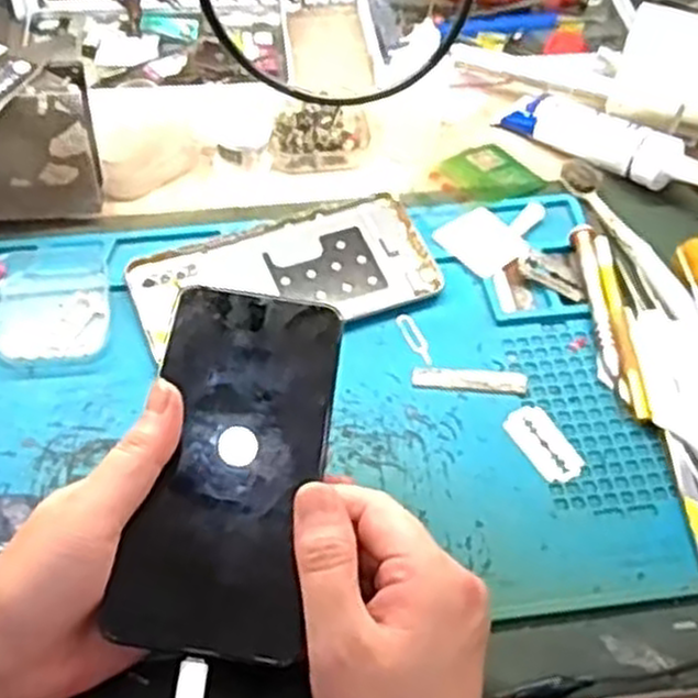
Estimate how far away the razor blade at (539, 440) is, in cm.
43.1
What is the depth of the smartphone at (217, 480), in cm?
35.3
